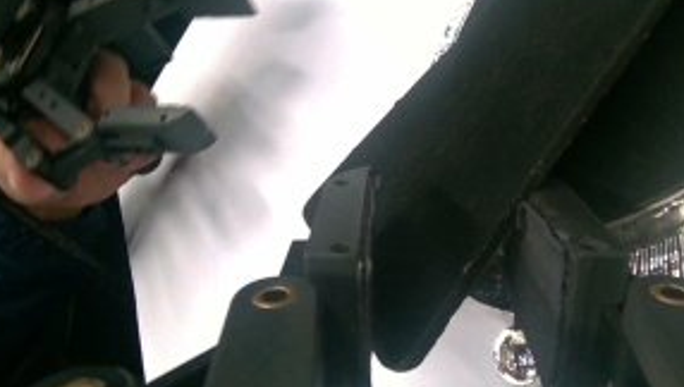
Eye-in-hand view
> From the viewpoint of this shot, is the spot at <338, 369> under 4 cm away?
No
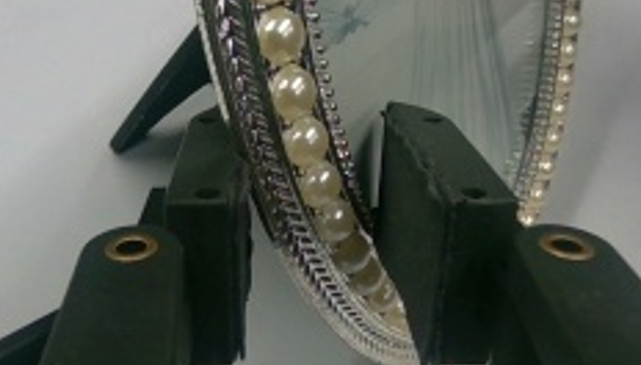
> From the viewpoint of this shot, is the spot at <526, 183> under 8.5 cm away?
No
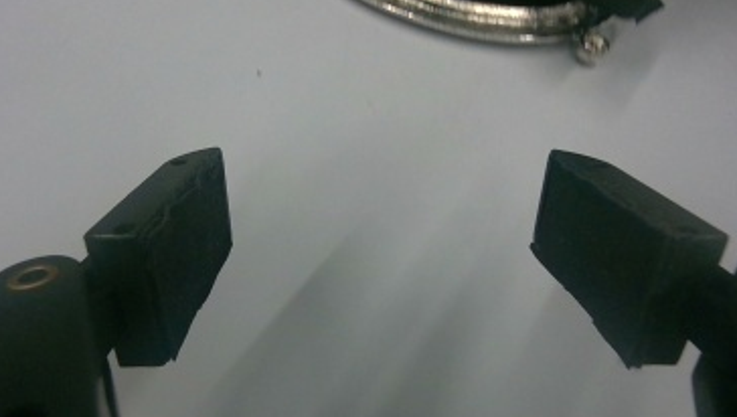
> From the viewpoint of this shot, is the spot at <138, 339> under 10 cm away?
Yes
